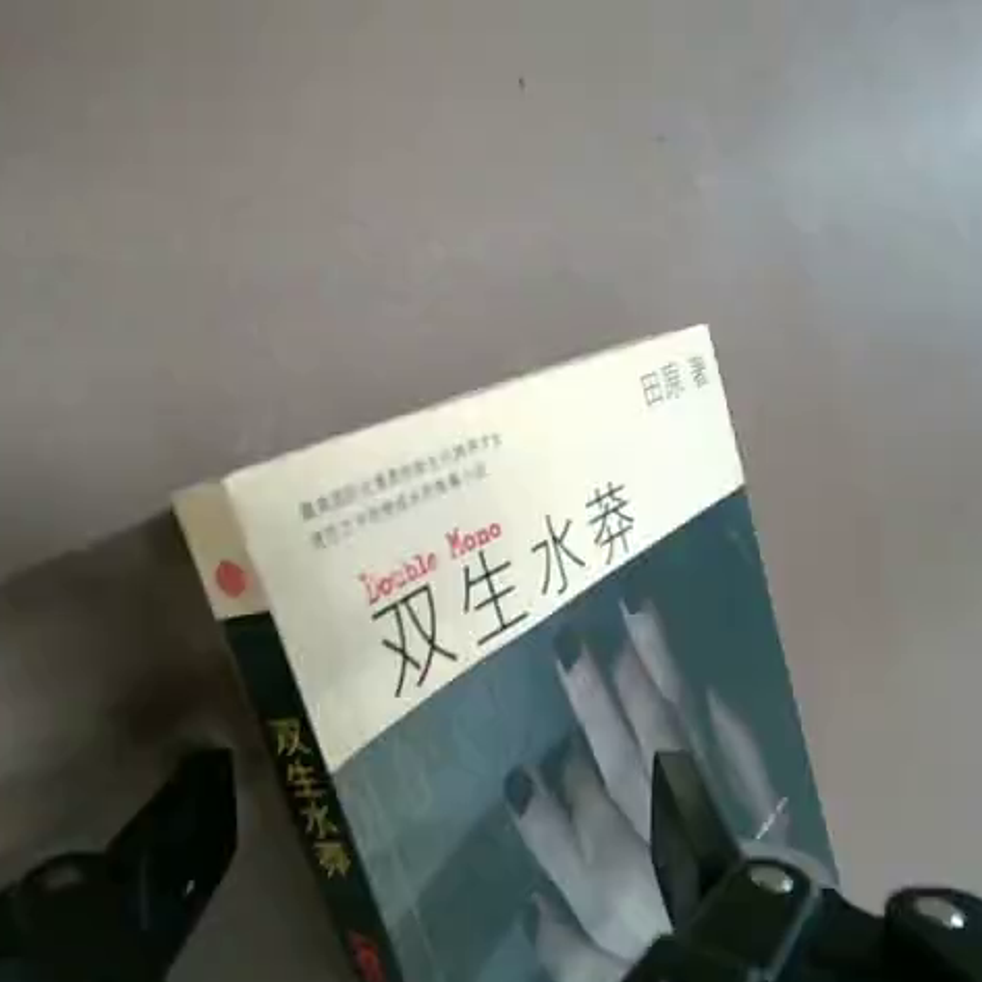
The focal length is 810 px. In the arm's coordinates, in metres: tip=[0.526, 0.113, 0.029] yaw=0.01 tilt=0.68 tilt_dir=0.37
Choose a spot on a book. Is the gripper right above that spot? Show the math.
Book: at (528, 688)
Spot straight below the gripper: (447, 770)
Offset right in the image ≈ 0.019 m
Offset up in the image ≈ 0.015 m
Image right, in the arm's axes = (cos(yaw), sin(yaw)) = (cos(0.01), sin(0.01)) = (1.000, 0.010)
Image up, in the arm's axes = (-sin(yaw), cos(yaw)) = (-0.010, 1.000)
Move = offset right × image right + offset up × image up = 0.019 × (1.000, 0.010) + 0.015 × (-0.010, 1.000) = (0.019, 0.015) m
New position = tip + move = (0.526, 0.113) + (0.019, 0.015) = (0.545, 0.128) m
Length of the move = √(0.019² + 0.015²) = 0.024 m
Lined up (within 0.02 m)? 0.024 ≥ 0.02, so no
